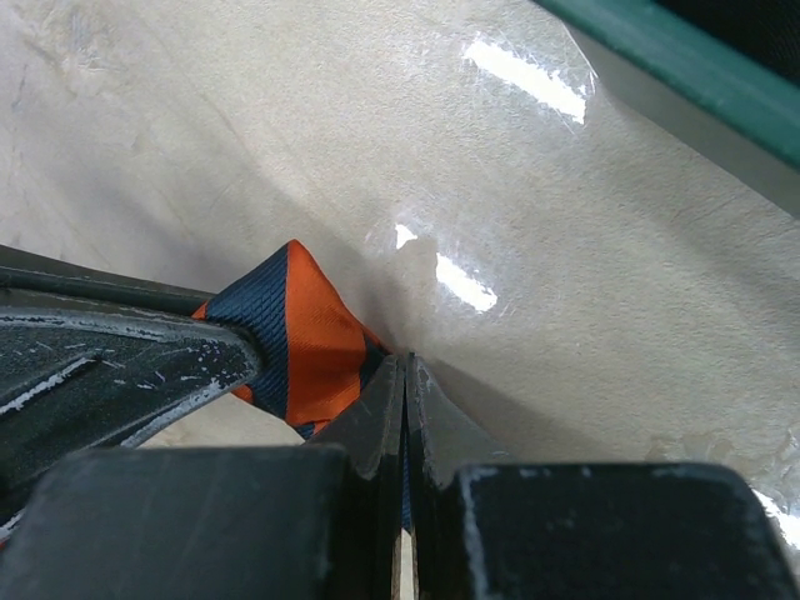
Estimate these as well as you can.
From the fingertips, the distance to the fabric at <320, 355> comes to 1.2 inches.
